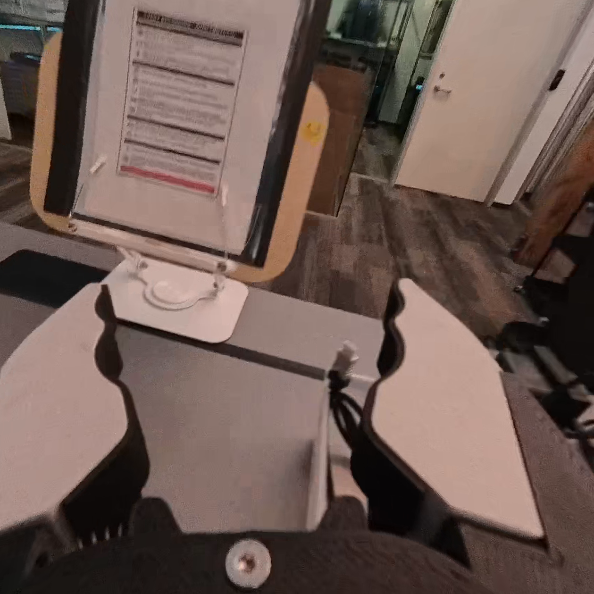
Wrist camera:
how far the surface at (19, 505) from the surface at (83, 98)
They're about 0.49 metres apart.
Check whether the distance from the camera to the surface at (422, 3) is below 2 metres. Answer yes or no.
no
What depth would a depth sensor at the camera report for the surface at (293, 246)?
About 0.45 metres.
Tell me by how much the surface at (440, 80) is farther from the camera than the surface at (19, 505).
Depth difference is 3.46 metres.
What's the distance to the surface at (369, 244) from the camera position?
Looks like 2.69 metres.
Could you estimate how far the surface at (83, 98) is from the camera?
About 0.41 metres from the camera.
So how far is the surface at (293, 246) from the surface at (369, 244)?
Around 2.30 metres.
